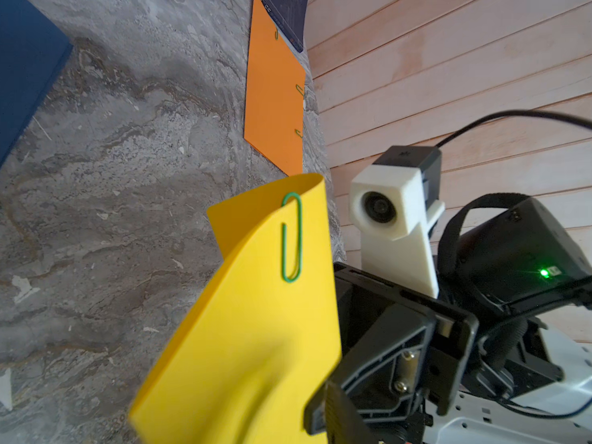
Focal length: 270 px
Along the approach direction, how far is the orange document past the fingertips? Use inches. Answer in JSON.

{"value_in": 16}

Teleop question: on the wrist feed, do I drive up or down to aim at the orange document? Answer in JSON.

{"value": "up"}

